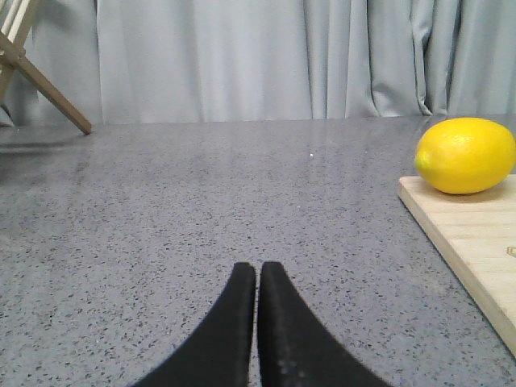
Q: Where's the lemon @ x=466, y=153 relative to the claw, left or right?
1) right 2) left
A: 1) right
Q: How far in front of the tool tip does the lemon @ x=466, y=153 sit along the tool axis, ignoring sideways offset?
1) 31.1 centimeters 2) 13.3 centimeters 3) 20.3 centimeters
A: 3) 20.3 centimeters
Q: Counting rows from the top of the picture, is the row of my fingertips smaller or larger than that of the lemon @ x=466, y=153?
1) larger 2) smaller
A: 1) larger
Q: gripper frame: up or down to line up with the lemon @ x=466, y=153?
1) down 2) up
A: 1) down
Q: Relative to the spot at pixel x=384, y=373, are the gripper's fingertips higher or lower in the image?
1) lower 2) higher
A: 2) higher
